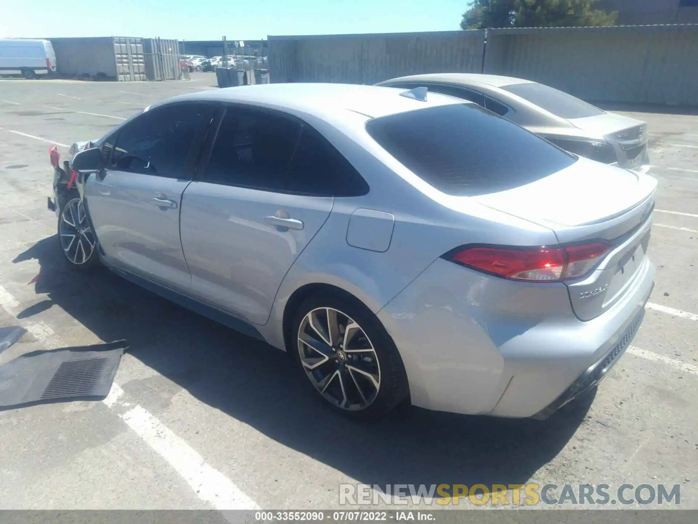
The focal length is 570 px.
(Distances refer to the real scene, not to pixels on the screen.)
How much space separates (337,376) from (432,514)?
0.90 m

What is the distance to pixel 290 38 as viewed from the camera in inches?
1090

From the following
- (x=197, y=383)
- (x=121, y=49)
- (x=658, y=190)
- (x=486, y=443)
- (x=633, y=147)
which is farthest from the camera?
(x=121, y=49)

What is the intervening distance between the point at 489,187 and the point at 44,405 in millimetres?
2840

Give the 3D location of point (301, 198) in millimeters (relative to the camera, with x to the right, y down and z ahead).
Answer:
(-259, -349, 3160)

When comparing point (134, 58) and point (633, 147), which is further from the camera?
point (134, 58)

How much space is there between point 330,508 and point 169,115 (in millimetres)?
2859

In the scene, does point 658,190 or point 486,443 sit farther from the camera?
point 658,190

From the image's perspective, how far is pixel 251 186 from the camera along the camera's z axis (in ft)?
11.3

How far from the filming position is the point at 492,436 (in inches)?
121

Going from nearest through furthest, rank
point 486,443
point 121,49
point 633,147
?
point 486,443, point 633,147, point 121,49

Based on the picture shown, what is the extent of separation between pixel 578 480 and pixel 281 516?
55.9 inches

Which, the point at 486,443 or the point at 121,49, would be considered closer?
the point at 486,443

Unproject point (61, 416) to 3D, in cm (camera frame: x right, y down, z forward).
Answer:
(-165, 89, 330)

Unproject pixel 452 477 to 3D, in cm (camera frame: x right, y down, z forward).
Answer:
(50, 105, 280)

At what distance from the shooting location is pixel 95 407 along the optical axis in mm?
3385

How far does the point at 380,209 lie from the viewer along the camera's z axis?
2811mm

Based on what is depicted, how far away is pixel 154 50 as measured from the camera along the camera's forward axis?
3944 centimetres

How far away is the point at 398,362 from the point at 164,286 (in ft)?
6.86

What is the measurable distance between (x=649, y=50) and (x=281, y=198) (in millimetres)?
23351

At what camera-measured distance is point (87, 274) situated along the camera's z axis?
5387 millimetres

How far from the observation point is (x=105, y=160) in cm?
452

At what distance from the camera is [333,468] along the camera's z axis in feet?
9.41
